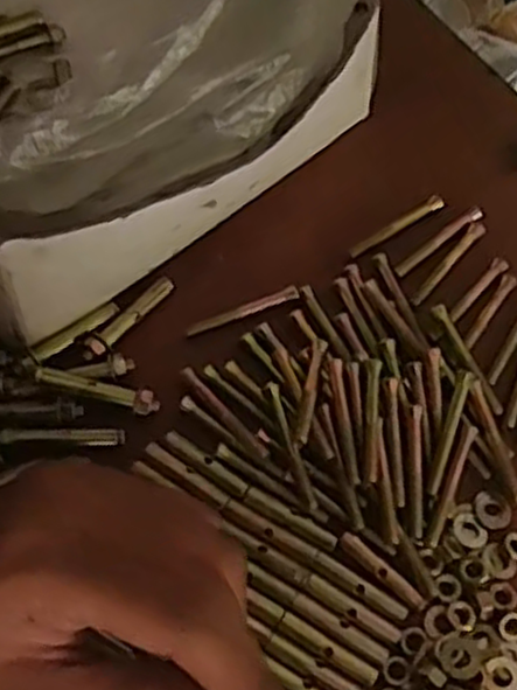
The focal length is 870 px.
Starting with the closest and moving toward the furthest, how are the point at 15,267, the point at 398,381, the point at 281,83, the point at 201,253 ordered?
the point at 281,83 < the point at 15,267 < the point at 398,381 < the point at 201,253

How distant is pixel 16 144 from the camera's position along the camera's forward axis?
238 millimetres

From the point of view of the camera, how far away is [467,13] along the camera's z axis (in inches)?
23.28

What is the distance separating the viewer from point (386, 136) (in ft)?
1.33

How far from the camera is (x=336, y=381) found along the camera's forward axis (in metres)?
0.33

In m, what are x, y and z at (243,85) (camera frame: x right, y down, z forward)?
(-0.005, -0.077, 0.260)

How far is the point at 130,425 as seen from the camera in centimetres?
32.8

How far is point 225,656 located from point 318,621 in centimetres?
8.9

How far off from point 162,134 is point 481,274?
159 mm

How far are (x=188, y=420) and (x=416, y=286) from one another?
112mm

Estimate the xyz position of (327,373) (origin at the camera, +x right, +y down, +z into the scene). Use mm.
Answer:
(26, 11, 331)

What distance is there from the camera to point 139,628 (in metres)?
0.21

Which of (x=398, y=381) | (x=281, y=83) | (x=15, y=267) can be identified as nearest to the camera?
(x=281, y=83)

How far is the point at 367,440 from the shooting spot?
32.1cm

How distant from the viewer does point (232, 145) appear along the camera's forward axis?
28.2 centimetres

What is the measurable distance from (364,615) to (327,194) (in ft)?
0.62

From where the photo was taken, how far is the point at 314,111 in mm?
333

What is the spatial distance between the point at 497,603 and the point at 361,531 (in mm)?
53

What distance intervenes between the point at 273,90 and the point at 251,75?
0.01 m

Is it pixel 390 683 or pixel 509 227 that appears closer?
pixel 390 683

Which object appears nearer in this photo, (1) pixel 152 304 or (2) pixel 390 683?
(2) pixel 390 683

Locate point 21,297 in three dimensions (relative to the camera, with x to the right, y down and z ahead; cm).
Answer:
(-8.8, -1.8, 31.9)
